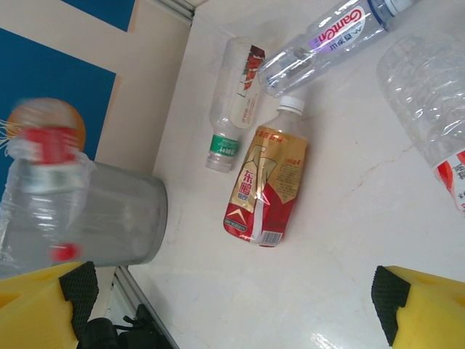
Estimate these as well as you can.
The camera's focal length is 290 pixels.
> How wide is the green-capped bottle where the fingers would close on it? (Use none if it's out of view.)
Best guess: 7.1 cm.
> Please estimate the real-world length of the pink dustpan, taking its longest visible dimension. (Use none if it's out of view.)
none
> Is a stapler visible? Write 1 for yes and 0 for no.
0
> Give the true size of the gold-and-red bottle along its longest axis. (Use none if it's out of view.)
Somewhere around 17.8 cm.
